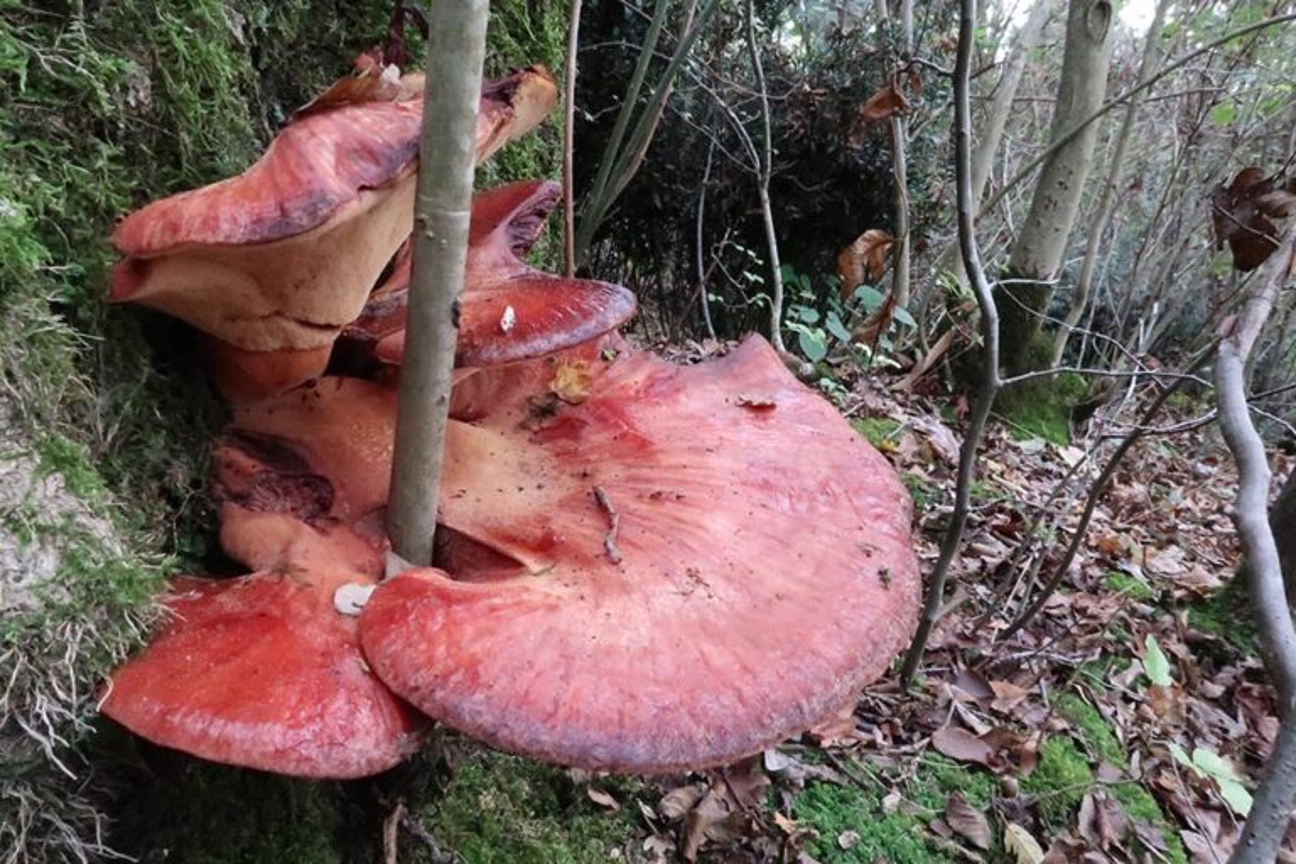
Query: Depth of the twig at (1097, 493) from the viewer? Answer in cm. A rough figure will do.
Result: 78cm
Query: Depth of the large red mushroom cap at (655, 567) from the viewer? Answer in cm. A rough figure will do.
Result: 43cm
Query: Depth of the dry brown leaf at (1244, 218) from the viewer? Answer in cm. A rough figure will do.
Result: 57cm
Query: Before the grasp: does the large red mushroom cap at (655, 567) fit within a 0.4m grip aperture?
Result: Yes
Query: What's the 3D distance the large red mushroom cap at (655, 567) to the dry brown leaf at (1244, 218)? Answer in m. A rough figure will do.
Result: 0.38m
